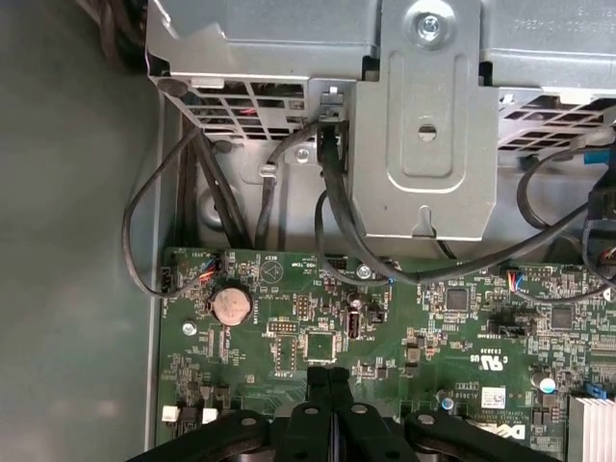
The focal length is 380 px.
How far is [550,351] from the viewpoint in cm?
20.7

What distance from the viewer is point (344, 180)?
0.15m

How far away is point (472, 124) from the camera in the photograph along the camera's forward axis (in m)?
0.13

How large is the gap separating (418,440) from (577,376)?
158 millimetres

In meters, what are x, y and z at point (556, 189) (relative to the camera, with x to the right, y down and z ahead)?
(0.148, -0.027, 0.223)

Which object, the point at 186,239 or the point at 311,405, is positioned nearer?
the point at 311,405

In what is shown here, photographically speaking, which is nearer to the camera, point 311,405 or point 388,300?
point 311,405

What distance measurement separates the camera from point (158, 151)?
200 millimetres

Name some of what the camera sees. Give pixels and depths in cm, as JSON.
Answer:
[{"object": "silver drive cage", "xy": [423, 126], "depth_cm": 12.8}, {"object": "coin battery", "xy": [231, 303], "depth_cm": 20.4}]

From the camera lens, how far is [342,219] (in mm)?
142

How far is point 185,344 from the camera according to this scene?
0.688ft

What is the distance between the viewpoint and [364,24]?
12.9 cm

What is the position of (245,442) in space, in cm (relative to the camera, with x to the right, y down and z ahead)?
(-1.6, 5.5, 10.1)

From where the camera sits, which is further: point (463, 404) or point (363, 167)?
point (463, 404)

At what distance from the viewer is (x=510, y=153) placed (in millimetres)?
220

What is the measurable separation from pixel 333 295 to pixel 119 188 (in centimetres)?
11.9

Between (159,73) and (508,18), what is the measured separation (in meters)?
0.12

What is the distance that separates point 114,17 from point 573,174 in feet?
0.81
